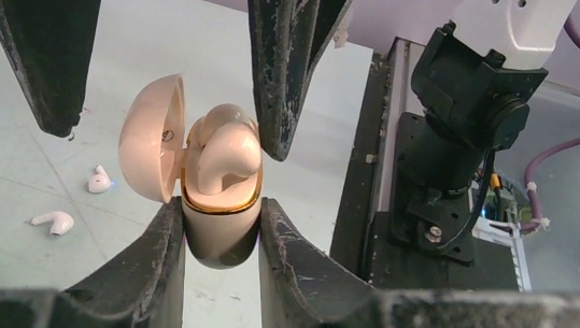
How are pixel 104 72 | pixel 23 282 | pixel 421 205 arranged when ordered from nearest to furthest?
pixel 23 282 < pixel 421 205 < pixel 104 72

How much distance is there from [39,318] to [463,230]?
415 millimetres

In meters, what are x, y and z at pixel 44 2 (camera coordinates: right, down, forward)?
(-0.073, -0.048, 0.128)

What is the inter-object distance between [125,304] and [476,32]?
1.160 feet

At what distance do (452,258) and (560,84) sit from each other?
446 millimetres

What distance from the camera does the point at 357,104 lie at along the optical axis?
0.560 meters

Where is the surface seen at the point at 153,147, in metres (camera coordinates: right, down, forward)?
(-0.034, -0.004, 0.112)

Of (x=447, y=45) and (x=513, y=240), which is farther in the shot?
(x=513, y=240)

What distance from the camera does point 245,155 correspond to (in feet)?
0.373

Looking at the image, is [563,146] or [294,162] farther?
[563,146]

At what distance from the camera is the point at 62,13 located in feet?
0.447

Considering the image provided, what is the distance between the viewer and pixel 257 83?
0.111m

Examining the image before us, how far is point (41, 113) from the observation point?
13.3cm

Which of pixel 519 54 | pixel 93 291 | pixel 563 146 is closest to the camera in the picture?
pixel 93 291

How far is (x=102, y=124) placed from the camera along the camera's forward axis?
1.412 ft

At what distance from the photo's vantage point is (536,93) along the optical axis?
0.679 meters

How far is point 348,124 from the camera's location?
0.525 m

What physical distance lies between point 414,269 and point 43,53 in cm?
33.0

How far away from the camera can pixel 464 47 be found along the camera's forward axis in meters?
0.367

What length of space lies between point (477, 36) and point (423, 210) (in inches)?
5.98

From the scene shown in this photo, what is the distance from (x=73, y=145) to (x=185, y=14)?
0.315 metres

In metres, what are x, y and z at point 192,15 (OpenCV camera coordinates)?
(-0.141, -0.212, 0.642)

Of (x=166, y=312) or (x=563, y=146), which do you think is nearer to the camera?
(x=166, y=312)
